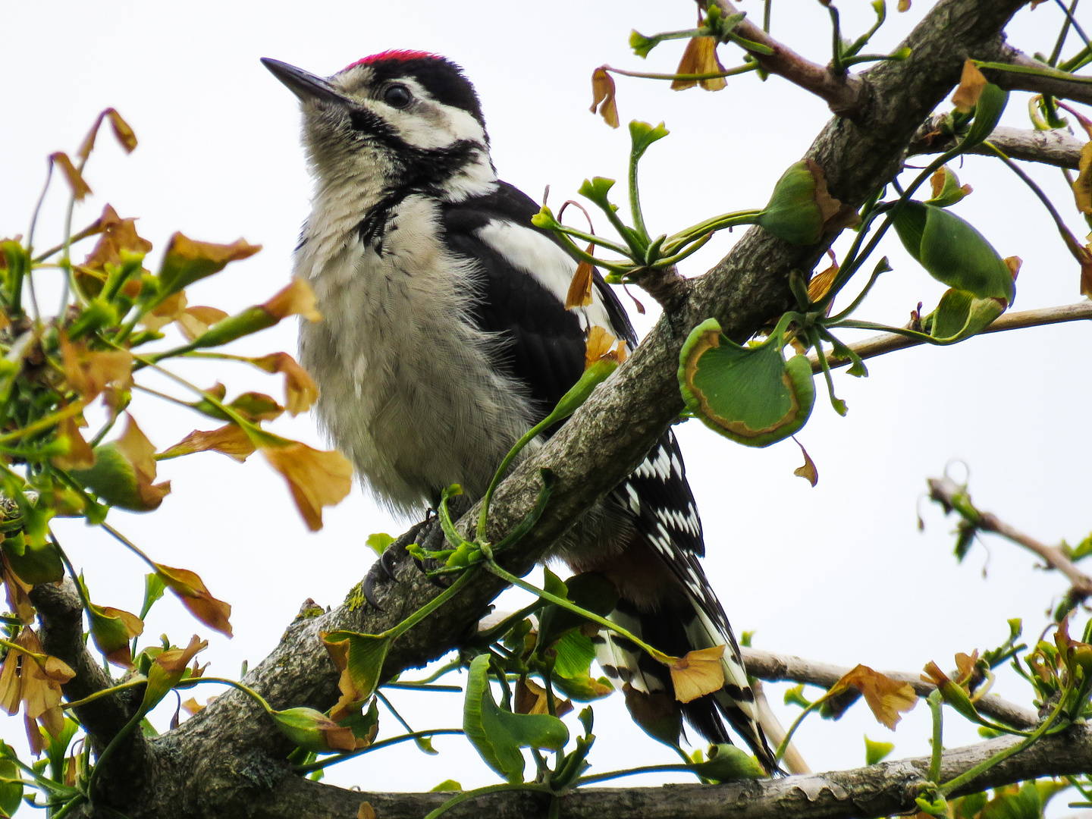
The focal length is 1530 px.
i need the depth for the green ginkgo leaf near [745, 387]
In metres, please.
Roughly 0.321 m.
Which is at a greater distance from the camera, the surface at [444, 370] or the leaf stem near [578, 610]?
Looks like the surface at [444, 370].
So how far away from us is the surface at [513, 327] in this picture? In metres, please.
Estimated at 0.509 m.
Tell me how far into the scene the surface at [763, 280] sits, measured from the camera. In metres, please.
I'd estimate 0.353 m.
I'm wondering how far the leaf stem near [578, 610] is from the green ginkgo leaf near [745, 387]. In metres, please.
Somewhere around 0.066 m.
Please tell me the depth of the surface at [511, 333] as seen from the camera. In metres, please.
Looks like 0.507 m.
